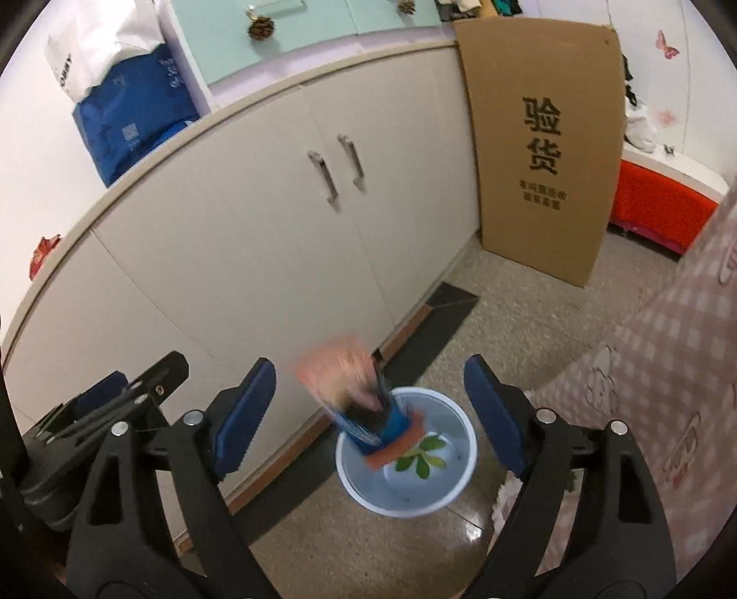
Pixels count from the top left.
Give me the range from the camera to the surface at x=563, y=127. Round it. 52 centimetres
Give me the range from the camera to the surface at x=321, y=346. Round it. 63 centimetres
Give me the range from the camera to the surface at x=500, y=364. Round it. 73 centimetres
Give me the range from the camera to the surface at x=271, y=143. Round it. 38 centimetres
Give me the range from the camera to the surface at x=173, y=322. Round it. 36 centimetres
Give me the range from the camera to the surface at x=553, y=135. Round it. 55 centimetres
